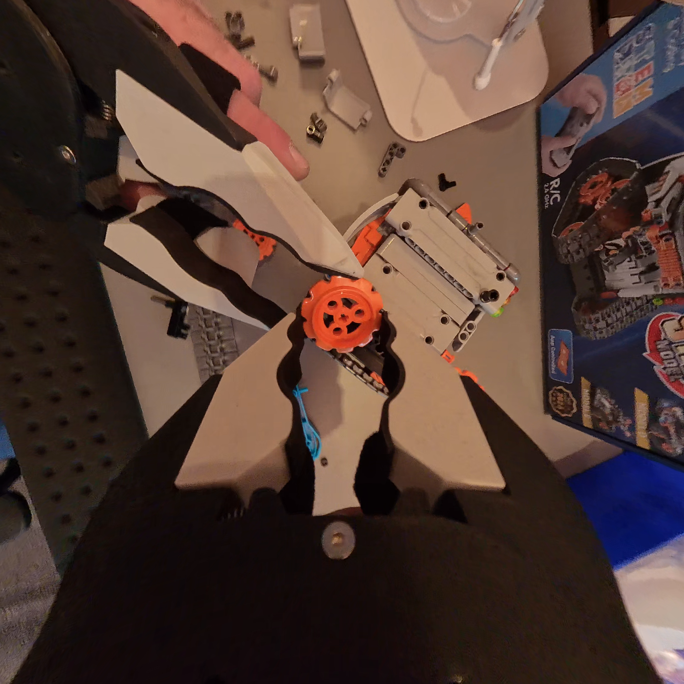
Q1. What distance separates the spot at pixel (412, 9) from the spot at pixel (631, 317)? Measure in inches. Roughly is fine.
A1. ~13 inches

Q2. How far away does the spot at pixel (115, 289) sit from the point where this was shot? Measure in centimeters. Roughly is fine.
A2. ~26 centimeters

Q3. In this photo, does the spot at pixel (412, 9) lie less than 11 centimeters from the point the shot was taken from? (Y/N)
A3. N

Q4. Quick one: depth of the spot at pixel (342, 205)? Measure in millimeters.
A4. ~273 millimeters

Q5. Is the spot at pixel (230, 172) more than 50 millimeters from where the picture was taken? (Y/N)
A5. Y

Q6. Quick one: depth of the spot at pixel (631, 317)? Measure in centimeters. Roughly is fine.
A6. ~22 centimeters

